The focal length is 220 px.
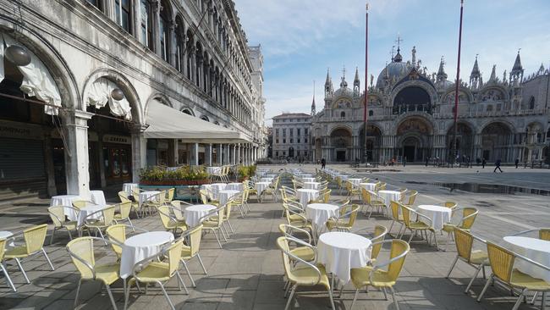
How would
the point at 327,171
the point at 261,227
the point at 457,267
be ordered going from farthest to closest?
1. the point at 327,171
2. the point at 261,227
3. the point at 457,267

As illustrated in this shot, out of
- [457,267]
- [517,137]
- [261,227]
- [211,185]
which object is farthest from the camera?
[517,137]

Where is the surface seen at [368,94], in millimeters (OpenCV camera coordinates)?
(21726, -14058, 52031)

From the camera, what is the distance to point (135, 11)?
10.0m

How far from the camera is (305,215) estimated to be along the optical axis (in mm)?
5695

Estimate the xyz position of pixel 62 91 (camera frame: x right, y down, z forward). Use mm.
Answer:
(-6460, -1913, 6797)

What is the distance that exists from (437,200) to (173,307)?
1075 cm

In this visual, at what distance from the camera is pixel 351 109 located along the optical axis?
53.9 m

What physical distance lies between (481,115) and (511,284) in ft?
190

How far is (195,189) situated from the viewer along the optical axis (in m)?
8.86

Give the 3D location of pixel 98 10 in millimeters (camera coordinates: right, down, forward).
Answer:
(-5946, -4862, 7547)

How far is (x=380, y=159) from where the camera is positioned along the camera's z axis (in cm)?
4994

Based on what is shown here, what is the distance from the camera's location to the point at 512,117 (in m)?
43.8

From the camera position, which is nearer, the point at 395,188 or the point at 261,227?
the point at 261,227

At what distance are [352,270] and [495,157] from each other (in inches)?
2451

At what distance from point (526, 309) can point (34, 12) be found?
11491 mm

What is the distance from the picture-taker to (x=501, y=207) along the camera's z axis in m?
8.45

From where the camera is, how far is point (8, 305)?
3.10 m

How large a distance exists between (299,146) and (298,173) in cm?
6554

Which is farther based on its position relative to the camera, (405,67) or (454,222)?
(405,67)

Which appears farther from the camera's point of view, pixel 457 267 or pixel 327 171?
pixel 327 171

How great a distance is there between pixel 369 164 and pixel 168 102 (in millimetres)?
31158

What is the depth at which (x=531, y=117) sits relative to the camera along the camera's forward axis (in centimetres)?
4253
